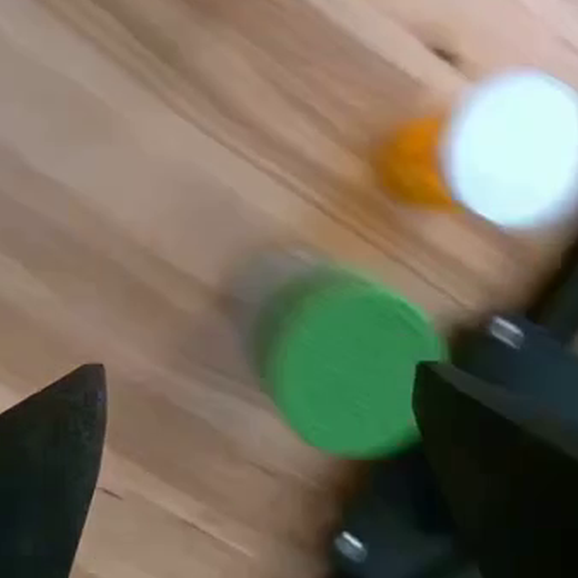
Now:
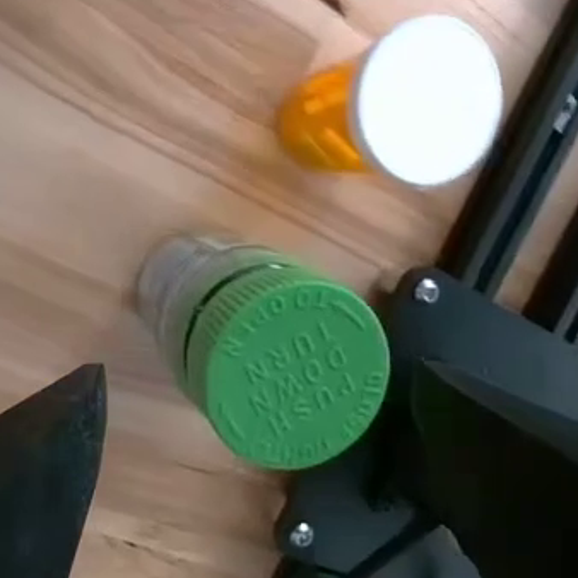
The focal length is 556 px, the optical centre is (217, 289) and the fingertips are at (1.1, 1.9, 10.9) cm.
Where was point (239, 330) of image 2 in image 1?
[313, 337]
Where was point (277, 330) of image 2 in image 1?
[347, 338]
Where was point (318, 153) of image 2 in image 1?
[410, 189]
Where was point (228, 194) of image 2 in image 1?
[323, 218]
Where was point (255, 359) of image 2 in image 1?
[325, 366]
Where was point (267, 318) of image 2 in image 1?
[339, 327]
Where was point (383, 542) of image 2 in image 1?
[421, 568]
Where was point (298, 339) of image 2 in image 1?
[364, 343]
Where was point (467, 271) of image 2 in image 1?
[551, 319]
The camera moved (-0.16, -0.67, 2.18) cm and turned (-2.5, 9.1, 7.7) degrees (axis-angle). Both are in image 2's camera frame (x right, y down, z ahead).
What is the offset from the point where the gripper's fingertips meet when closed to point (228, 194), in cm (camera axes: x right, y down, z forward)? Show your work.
Same point in image 1: (323, 218)
Lens distortion: small
Corrected for the turn = (323, 218) rotated by (2.5, -9.1, -7.7) degrees = (222, 187)
Disparity in y = 187 - 194 = -7 px, too small to triangulate
Depth by eye ~ 20.6 cm
Right of the camera = (x - centre x) * depth / focal length = (228 - 217) * 20.6 / 556 = 0.4 cm
Down from the camera = (y - centre y) * depth / focal length = (194 - 289) * 20.6 / 556 = -3.5 cm
From the fingertips = (right, down, depth) - fingertips = (0.4, -3.5, 20.6) - (1.1, 1.9, 10.9) = (-0.7, -5.4, 9.7) cm
Between the fingers? no
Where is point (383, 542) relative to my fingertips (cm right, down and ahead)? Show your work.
Same point in image 1: (421, 568)
Lens distortion: small
Corrected for the turn = (421, 568) rotated by (2.5, -9.1, -7.7) degrees = (354, 504)
Disparity in y = 504 - 542 = -38 px
Pixels from centre = 504 - 289 = 215 px
Depth = (focal length * move down - pixels from centre * move ahead) / disparity = (556 * (-0.67) - 215 * 2.18) / (-38) = (-372.52 - 468.7) / (-38) = -841.22 / (-38) = 22.1 cm
Right of the camera = (x - centre x) * depth / focal length = (383 - 217) * 22.1 / 556 = 6.6 cm
Down from the camera = (y - centre y) * depth / focal length = (542 - 289) * 22.1 / 556 = 10.1 cm
From the fingertips = (right, down, depth) - fingertips = (6.6, 10.1, 22.1) - (1.1, 1.9, 10.9) = (5.5, 8.2, 11.2) cm
Between the fingers? no
